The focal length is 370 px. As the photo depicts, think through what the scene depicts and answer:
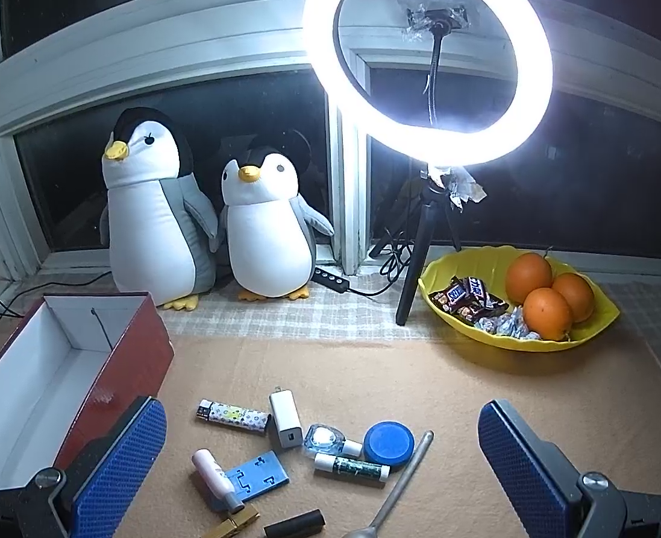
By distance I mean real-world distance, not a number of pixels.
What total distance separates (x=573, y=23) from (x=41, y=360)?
88.0 centimetres

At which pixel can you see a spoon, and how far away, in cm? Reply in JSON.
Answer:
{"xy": [382, 507], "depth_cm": 28.1}

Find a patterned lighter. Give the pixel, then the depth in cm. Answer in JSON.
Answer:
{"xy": [234, 414], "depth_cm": 36.3}

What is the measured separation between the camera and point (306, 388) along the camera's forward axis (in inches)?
16.02

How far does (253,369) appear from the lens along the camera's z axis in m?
0.433

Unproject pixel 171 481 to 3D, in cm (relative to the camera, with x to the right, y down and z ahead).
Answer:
(-15.8, 20.9, 30.0)

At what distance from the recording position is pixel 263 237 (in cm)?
48.8

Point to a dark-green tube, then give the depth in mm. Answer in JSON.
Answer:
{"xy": [352, 468], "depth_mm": 305}

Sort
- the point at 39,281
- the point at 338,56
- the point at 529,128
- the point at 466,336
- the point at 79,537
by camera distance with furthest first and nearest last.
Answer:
the point at 39,281
the point at 466,336
the point at 338,56
the point at 529,128
the point at 79,537

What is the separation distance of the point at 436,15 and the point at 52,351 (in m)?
0.651

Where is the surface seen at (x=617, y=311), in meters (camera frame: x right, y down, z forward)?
(0.407, 0.052, 0.409)

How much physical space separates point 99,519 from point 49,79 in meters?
0.653

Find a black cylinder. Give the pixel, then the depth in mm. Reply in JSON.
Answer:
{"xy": [294, 525], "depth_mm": 257}

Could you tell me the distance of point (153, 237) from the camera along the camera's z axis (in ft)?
1.574

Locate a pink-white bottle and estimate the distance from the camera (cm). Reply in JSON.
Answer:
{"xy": [213, 477], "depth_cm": 28.5}

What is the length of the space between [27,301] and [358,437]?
681mm

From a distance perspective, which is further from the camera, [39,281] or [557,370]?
[39,281]

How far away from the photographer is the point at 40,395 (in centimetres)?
37.0

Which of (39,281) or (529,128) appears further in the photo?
(39,281)

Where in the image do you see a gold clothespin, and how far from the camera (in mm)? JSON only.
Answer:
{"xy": [229, 529], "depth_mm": 253}

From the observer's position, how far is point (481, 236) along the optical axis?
0.611 m

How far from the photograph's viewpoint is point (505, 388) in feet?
1.270

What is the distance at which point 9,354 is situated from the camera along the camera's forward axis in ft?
1.050
